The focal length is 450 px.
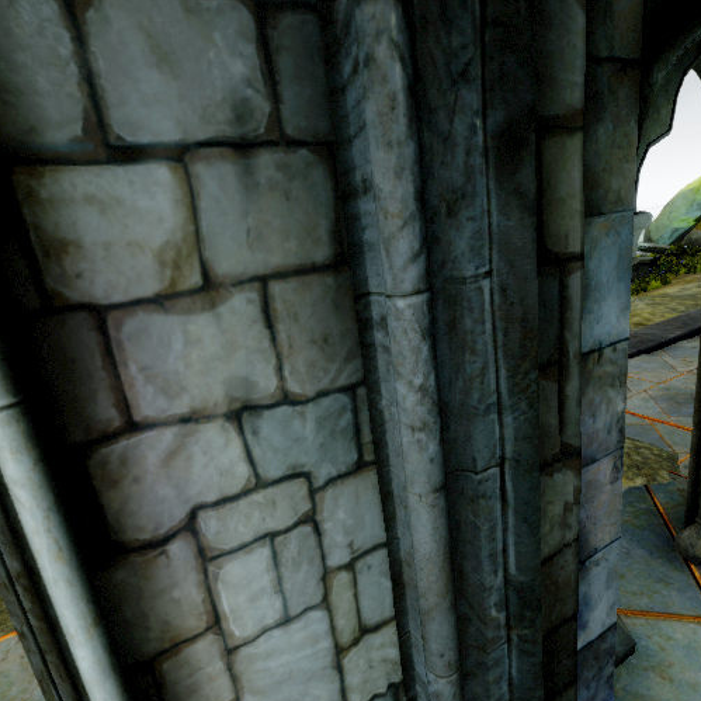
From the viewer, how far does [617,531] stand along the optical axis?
1.42 m

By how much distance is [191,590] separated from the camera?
0.85 metres

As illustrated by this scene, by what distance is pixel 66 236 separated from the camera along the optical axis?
26.6 inches

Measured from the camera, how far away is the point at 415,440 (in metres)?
0.96

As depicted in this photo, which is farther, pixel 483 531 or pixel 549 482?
pixel 549 482

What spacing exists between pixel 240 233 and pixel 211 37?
0.30m

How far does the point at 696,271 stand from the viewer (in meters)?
14.4

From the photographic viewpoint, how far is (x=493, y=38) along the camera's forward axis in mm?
826

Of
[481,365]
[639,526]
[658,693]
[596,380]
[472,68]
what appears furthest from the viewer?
[639,526]

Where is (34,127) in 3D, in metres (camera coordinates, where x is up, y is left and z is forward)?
(0.31, 0.44, 0.64)

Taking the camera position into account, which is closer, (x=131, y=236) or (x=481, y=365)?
(x=131, y=236)

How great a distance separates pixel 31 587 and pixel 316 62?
1.03m

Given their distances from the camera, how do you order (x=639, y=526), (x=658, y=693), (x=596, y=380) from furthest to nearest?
(x=639, y=526)
(x=658, y=693)
(x=596, y=380)

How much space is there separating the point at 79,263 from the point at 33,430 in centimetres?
26

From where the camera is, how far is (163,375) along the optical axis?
76 cm

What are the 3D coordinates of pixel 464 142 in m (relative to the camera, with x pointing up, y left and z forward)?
(0.39, -0.21, 0.86)

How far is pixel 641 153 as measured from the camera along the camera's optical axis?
6.01 feet

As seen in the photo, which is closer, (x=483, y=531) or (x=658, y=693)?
(x=483, y=531)

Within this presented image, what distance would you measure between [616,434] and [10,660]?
3694 millimetres

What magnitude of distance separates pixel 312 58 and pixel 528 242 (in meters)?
0.52

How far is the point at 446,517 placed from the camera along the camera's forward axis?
1018 millimetres

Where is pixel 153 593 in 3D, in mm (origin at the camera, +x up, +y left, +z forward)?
(-453, 366, 812)

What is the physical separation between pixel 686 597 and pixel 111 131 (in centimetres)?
350
